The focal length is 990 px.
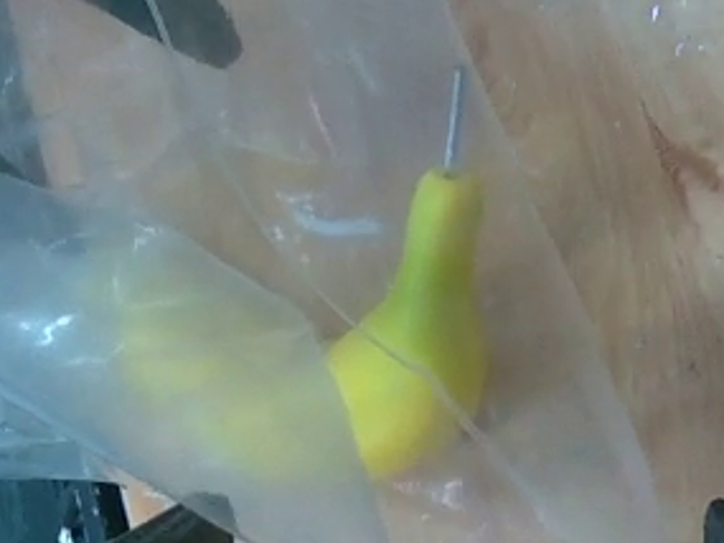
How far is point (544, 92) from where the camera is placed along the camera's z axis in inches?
9.21

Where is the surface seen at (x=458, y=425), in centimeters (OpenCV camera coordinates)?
(2.1, 3.4, 21.5)

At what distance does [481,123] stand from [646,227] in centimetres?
5.3

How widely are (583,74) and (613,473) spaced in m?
0.091

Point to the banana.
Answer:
(402, 351)

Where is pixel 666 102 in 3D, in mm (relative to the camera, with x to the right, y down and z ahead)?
(66, -37, 213)

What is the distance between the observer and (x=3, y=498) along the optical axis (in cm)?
35.7

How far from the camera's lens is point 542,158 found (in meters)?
0.232

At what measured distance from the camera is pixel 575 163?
226 mm

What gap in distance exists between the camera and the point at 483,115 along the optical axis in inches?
9.63

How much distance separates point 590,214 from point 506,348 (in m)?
0.036

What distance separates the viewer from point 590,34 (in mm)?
228

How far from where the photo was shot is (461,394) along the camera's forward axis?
21.3 centimetres

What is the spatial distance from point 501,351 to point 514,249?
0.024 metres

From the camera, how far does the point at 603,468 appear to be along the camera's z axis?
20.9 cm
